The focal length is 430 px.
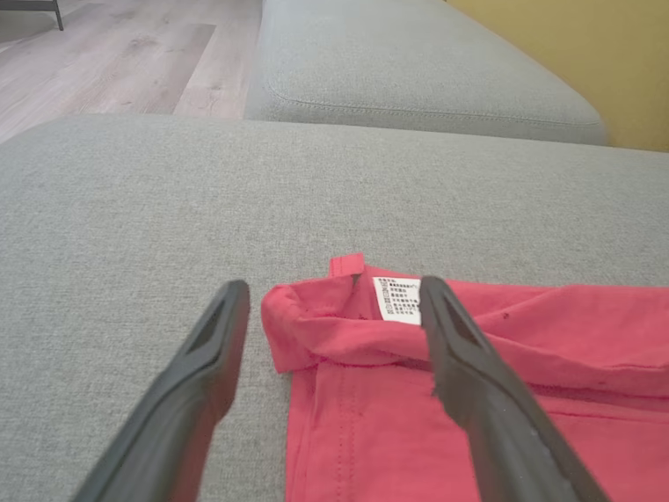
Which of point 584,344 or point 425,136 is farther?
point 425,136

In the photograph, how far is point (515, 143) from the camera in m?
0.442

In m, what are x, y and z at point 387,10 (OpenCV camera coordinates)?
(0.121, -0.556, 0.987)

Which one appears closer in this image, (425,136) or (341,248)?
(341,248)

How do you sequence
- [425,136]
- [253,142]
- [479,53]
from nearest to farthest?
[253,142]
[425,136]
[479,53]

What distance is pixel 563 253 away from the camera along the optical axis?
281 mm

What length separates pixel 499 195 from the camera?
0.333 m

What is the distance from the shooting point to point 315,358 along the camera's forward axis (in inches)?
7.18

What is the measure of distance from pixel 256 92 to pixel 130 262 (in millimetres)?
478

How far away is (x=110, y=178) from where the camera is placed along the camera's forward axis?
31.5cm

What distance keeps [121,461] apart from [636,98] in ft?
2.740

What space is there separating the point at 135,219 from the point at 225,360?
0.227 meters

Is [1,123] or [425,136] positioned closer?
[425,136]

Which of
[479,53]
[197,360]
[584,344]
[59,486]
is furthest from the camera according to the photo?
[479,53]

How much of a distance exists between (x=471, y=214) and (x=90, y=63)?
1.722m

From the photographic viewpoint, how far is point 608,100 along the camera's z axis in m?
0.720

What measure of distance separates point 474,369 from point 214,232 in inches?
8.69

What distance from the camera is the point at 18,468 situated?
0.522 ft

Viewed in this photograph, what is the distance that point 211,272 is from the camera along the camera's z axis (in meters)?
0.243

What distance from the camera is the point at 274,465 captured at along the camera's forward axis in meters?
0.169

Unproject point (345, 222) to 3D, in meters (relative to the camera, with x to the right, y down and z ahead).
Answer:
(0.007, -0.019, 0.288)

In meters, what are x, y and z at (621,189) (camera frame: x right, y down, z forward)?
(0.246, -0.053, 0.365)

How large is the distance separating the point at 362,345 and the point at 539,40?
986 millimetres
